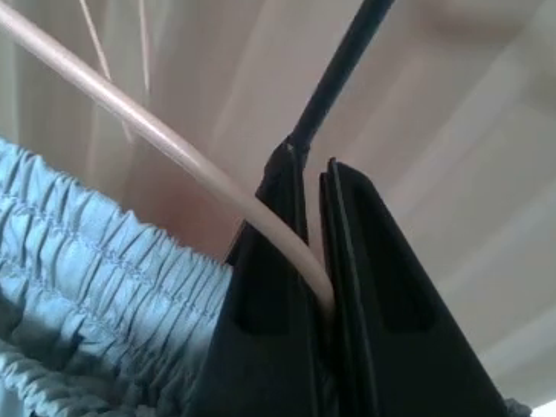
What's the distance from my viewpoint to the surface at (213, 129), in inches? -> 29.3 in or so.
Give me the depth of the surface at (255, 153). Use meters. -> Estimated at 0.758 m.
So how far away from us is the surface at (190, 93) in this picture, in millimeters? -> It's about 704 mm away.
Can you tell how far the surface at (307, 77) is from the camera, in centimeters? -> 63.9 cm, roughly.
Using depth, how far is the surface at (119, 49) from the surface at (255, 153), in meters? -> approx 0.241 m
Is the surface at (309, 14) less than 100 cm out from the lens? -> Yes
